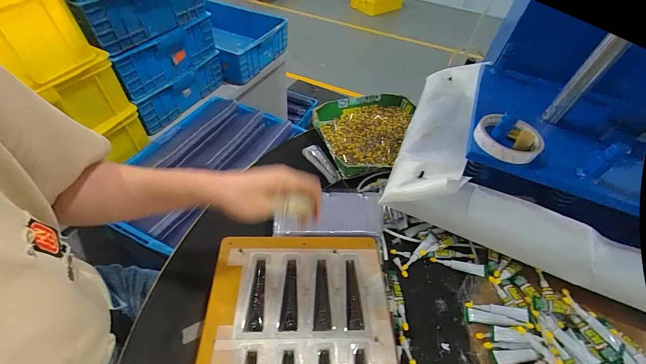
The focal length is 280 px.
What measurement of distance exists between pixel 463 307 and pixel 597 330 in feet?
0.564

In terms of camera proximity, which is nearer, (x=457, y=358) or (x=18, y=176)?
(x=18, y=176)

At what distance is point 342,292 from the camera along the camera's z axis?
1.221 ft

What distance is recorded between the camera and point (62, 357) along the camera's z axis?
0.198 metres

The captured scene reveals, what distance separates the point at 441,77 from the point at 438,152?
11.54 inches

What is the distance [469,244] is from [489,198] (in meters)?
0.093

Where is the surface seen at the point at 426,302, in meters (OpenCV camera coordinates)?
(0.152, 0.177, 0.414)

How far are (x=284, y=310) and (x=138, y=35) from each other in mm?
763

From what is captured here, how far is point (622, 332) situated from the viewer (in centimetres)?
41.1

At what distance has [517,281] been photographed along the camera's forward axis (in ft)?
1.443

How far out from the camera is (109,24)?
638 mm

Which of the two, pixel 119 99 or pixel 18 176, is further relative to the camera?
pixel 119 99

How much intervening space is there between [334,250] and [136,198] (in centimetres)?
25.6

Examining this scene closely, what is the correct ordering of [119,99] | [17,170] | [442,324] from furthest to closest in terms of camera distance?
[119,99]
[442,324]
[17,170]

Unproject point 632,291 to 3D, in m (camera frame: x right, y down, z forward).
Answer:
(0.460, 0.162, 0.418)

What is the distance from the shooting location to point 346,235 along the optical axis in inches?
17.20

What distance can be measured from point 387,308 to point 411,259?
0.361 ft

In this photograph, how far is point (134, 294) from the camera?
44.0 cm

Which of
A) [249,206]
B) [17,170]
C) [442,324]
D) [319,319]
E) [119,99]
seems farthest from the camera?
[119,99]

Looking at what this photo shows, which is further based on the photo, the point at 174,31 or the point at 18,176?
the point at 174,31

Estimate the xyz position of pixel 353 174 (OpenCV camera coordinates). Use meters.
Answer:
(0.058, -0.013, 0.535)

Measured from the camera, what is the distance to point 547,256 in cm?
42.4

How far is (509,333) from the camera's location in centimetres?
37.7
